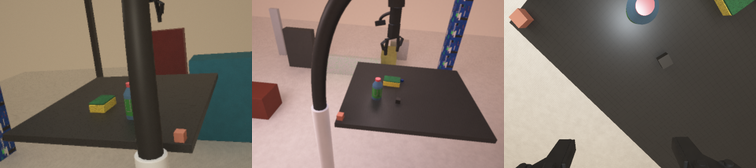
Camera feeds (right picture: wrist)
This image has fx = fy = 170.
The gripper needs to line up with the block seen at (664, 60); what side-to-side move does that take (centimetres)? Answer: 10.6 right
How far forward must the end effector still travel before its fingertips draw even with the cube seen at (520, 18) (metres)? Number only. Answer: 0.308
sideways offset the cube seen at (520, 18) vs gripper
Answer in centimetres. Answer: 22.0 left
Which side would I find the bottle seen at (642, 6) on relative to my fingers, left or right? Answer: right
